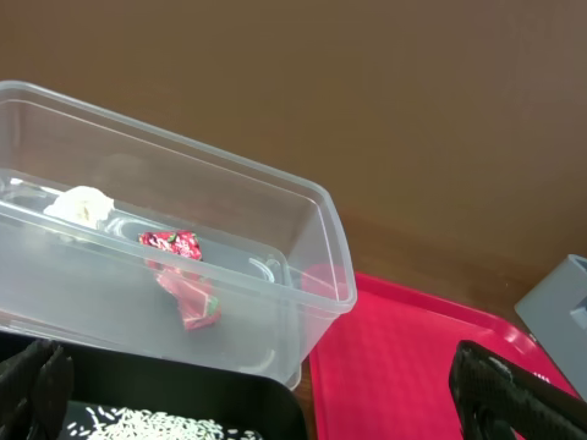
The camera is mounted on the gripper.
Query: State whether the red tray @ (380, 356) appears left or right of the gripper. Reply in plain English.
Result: The side of the gripper that the red tray @ (380, 356) is on is the right.
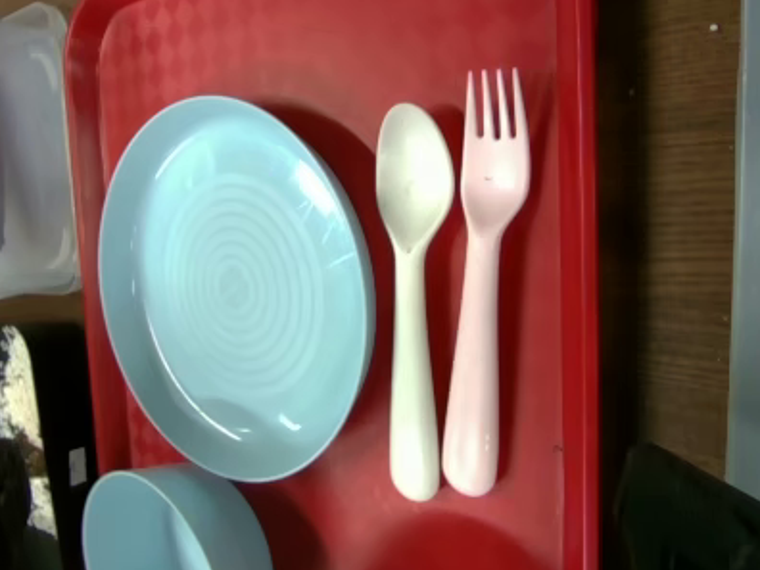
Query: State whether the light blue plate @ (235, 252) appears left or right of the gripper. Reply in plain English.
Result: The side of the gripper that the light blue plate @ (235, 252) is on is the left.
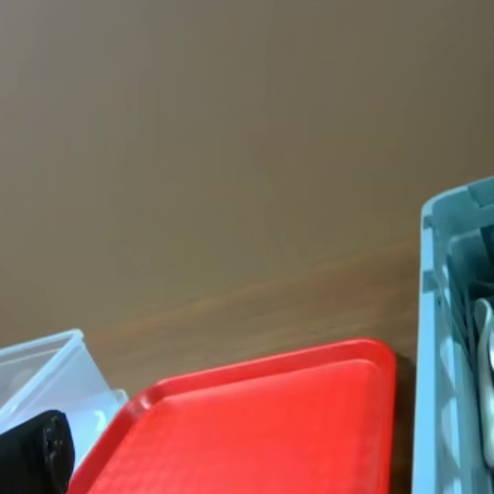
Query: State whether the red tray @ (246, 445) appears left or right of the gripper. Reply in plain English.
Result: The side of the gripper that the red tray @ (246, 445) is on is the left.
